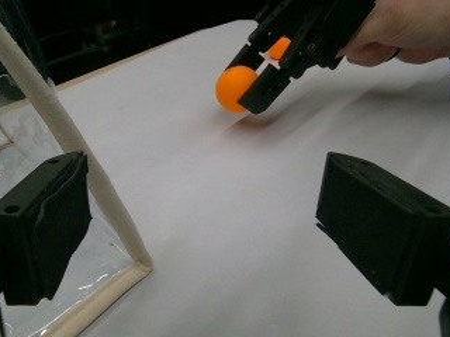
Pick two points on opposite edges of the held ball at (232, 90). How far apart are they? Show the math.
Real size: about 3.7 cm
Edges: (226, 109), (241, 66)
Size in pixels = sqrt((241 - 226)^2 + (109 - 66)^2) = 46 px
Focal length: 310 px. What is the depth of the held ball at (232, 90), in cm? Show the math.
Depth = focal length * real size / size in pixels = 310 * 3.7 / 46 = 24.9 cm
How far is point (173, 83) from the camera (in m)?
0.406
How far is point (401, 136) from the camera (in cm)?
25.0
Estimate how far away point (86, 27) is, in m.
1.477
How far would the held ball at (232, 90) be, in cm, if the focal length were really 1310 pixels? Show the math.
Depth = focal length * real size / size in pixels = 1310 * 3.7 / 46 = 105.4 cm
